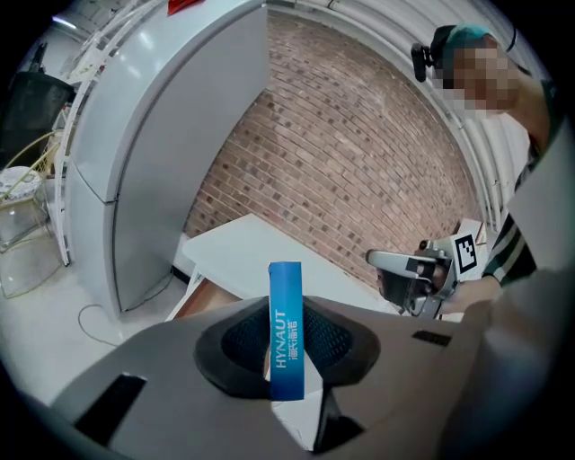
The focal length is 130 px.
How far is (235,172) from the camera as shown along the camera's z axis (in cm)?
74.7

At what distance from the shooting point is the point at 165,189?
441 millimetres

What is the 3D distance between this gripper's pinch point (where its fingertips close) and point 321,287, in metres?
0.409

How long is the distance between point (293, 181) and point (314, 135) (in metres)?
0.318

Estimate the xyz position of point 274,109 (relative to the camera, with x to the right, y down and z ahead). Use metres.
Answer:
(-0.070, -0.732, 0.659)

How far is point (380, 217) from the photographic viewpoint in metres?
0.838

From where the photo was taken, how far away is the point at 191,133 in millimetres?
396

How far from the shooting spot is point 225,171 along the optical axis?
0.742 metres

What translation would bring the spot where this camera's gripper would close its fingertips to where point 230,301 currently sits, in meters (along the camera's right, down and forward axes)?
(-0.204, 0.199, 0.319)

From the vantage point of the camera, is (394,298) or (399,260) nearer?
(399,260)

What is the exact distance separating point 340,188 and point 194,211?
3.102ft

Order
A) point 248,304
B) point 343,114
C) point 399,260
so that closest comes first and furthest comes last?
point 248,304
point 399,260
point 343,114

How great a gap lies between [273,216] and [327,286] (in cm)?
49.8

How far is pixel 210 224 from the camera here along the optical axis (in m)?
0.819

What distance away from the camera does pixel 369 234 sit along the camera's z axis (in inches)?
34.05

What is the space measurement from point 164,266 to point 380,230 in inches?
59.45

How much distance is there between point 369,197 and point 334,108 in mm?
620

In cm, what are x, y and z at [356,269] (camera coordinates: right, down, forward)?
(52.5, 29.3, 93.2)

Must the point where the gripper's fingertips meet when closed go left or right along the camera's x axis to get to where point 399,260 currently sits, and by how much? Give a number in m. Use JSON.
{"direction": "right", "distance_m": 0.157}

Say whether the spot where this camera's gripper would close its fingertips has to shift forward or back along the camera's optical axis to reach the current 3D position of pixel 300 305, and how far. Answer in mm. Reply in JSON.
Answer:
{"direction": "back", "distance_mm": 19}

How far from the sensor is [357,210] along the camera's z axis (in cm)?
82.2

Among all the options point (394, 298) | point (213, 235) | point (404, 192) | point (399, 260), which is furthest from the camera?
point (404, 192)

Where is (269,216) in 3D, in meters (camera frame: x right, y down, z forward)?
(-0.098, -0.085, 0.818)

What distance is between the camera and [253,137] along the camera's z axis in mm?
700

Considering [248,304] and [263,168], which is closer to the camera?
[248,304]

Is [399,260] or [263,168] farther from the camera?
[263,168]

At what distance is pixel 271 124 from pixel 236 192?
1.519 ft
